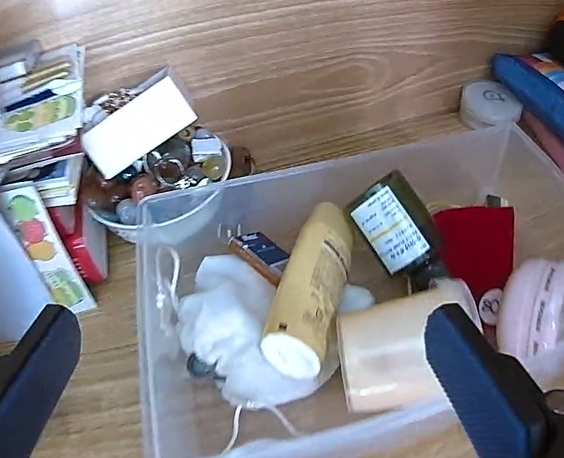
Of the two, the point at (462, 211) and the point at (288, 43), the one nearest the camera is the point at (462, 211).
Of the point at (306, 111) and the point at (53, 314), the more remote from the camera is the point at (306, 111).
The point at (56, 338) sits ninety-three millimetres from the camera.
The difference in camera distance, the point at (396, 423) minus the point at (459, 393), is sixty-three millimetres.
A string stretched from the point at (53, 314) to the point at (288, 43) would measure two hundred ninety-one millimetres.
